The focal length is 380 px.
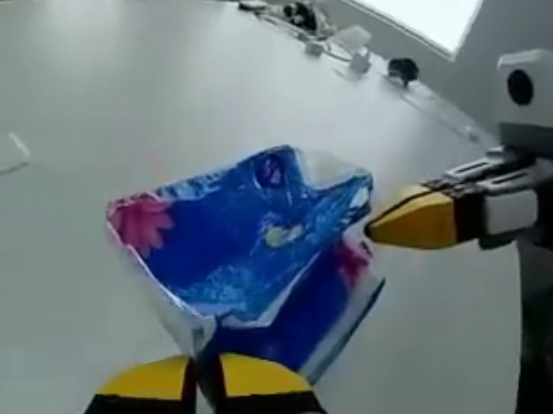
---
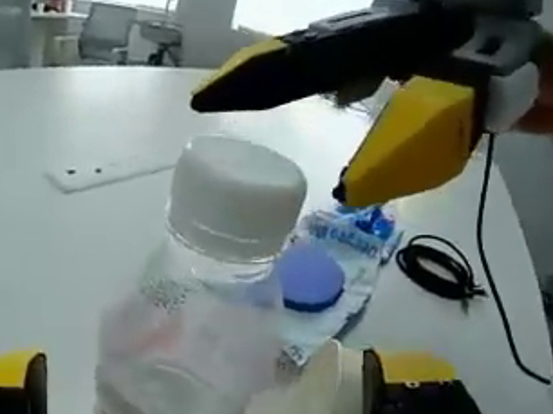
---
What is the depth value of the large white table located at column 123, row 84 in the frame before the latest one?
50.5 cm
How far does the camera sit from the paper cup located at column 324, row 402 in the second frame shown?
18.8 cm
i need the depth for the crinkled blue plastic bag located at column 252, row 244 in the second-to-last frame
15.5 cm
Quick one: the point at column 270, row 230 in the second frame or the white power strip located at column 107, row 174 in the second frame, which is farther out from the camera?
the white power strip located at column 107, row 174 in the second frame
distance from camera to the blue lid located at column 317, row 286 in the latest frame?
33.9 cm
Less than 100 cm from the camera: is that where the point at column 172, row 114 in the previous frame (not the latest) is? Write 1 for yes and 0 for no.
1
